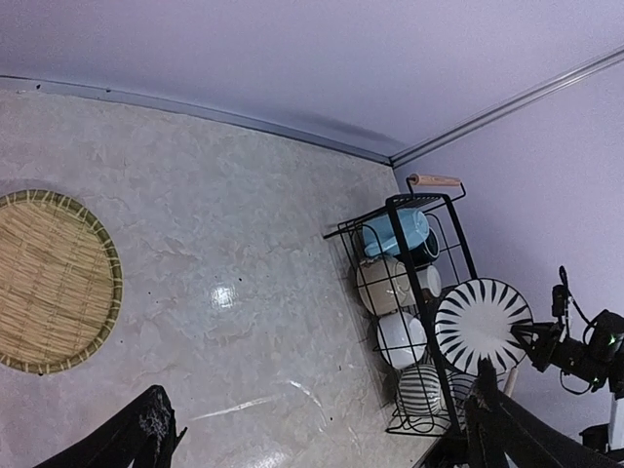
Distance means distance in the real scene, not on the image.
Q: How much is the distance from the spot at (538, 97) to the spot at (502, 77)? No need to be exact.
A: approximately 7 in
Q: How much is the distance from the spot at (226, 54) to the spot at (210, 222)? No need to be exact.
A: approximately 9 in
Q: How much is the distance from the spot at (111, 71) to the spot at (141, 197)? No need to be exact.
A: approximately 7 in
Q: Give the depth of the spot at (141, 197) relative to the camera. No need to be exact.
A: approximately 15 in
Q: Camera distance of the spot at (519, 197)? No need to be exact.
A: approximately 30 in
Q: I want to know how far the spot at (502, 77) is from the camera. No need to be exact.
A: approximately 25 in
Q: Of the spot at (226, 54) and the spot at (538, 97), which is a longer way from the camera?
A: the spot at (538, 97)
